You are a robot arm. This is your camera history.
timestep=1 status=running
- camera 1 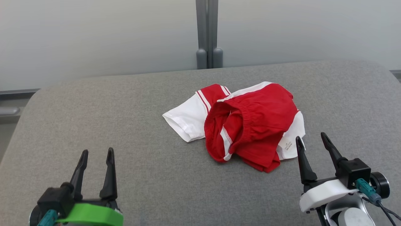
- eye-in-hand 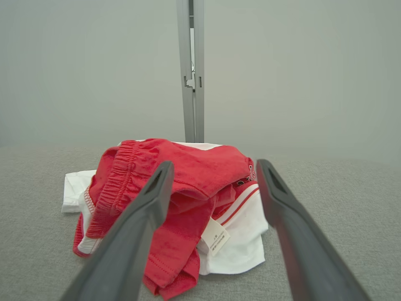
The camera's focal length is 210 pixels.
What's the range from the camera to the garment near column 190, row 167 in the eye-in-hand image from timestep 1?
about 7.7 inches

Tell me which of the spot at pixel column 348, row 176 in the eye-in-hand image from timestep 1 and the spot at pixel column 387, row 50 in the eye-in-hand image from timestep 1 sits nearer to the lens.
the spot at pixel column 348, row 176 in the eye-in-hand image from timestep 1

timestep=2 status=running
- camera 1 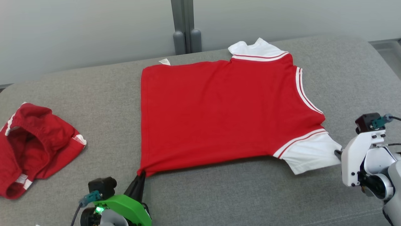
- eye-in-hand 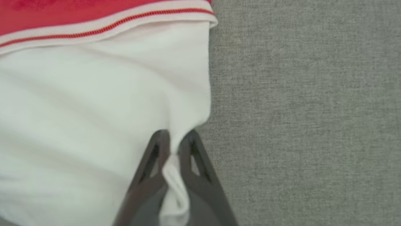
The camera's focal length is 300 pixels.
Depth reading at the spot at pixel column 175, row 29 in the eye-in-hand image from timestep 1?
about 25.9 inches

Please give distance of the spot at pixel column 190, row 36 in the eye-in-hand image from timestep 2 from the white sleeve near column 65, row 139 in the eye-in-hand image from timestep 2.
about 2.9 inches

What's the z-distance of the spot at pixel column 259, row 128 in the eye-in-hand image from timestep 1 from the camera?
about 30.0 inches

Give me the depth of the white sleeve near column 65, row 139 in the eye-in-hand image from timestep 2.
about 4.7 inches

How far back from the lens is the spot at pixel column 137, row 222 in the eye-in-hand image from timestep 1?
about 2.9 inches

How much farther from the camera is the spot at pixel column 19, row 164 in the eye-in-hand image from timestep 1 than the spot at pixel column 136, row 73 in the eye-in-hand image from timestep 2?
12.5 inches

